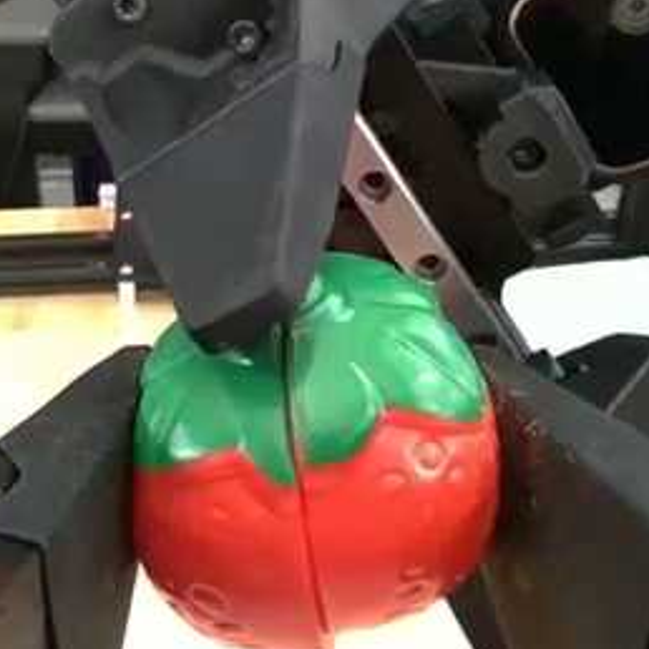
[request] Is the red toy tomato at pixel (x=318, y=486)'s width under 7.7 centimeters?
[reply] Yes
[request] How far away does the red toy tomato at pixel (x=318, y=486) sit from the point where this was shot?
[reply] 8 centimeters.
